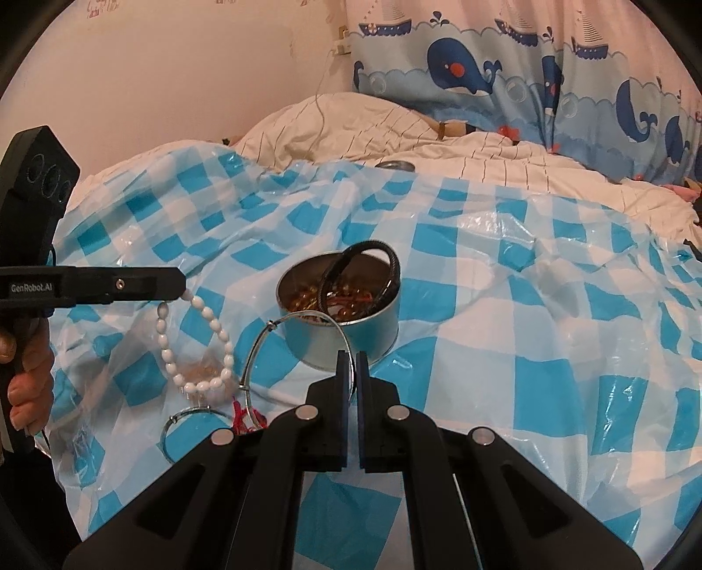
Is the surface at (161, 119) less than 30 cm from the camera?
No
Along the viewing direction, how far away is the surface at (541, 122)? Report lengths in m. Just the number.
0.606
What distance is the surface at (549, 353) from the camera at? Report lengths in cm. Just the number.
14.7
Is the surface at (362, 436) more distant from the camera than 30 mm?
Yes
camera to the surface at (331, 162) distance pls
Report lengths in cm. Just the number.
51.4
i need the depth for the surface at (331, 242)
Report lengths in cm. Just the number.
34.0
